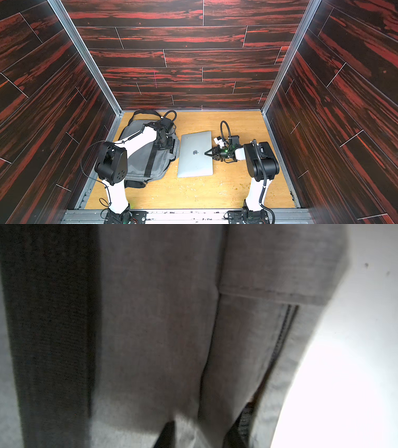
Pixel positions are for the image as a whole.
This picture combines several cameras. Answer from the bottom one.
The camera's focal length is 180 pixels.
> How far should the fingers shift up or down, in the wrist frame, to be in line with the zip at column 282, row 332?
Options: up by 51 mm | down by 51 mm
up by 51 mm
> Left/right offset of the zip at column 282, row 332 with respect to the end effector?
Options: left by 40 mm | right by 40 mm
right by 40 mm
> What's the distance to the zip at column 282, row 332 from the camera position?
Options: 44 mm | 80 mm
80 mm
